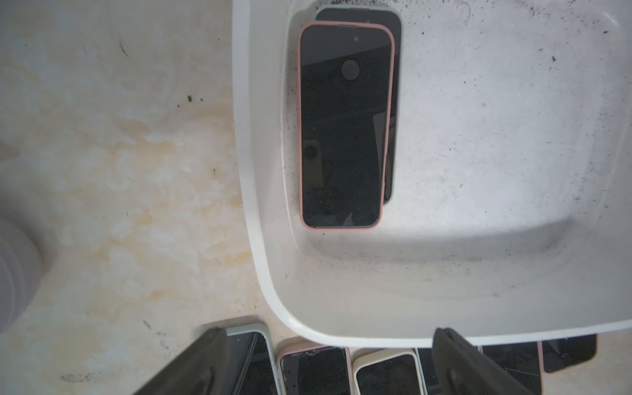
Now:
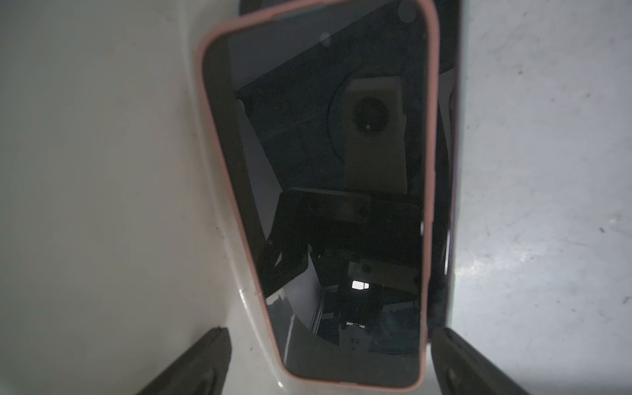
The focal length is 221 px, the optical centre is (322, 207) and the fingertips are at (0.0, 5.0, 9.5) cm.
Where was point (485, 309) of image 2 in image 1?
[407, 191]
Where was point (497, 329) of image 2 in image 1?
[413, 204]
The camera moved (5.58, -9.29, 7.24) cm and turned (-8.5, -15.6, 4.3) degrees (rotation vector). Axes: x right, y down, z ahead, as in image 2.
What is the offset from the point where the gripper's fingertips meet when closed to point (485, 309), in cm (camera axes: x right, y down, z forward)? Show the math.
Match in image 1: (407, 191)
Lens distortion: small
With the camera's turn undone = (407, 191) rotated by (8.5, 15.6, -4.3) degrees = (487, 142)
Shift in y = 142 - 309 = -167 px
Pixels from centre = 142 - 207 = -65 px
Depth = (focal length × move down - pixels from centre × move ahead) / shift = (221 × (-9.29) - (-65) × 7.24) / (-167) = (-2053.09 - (-470.6)) / (-167) = -1582.49 / (-167) = 9.5 cm
Right of the camera ≈ 7.0 cm
Down from the camera ≈ 4.1 cm
From the fingertips = (right, down, depth) - fingertips = (7.0, 4.1, 9.5) - (0.0, 5.0, 9.5) = (7.0, -0.9, 0.0) cm
Is that point where the fingertips would close? no
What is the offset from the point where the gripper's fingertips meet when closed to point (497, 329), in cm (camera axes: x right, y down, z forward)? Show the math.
Match in image 1: (413, 204)
Lens distortion: small
With the camera's turn undone = (413, 204) rotated by (8.5, 15.6, -4.3) degrees = (495, 156)
Shift in y = 156 - 329 = -173 px
Pixels from centre = 156 - 207 = -51 px
Depth = (focal length × move down - pixels from centre × move ahead) / shift = (221 × (-9.29) - (-51) × 7.24) / (-173) = (-2053.09 - (-369.24)) / (-173) = -1683.85 / (-173) = 9.7 cm
Right of the camera ≈ 7.7 cm
Down from the camera ≈ 5.0 cm
From the fingertips = (right, down, depth) - fingertips = (7.7, 5.0, 9.7) - (0.0, 5.0, 9.5) = (7.7, 0.0, 0.2) cm
Is that point where the fingertips would close? no
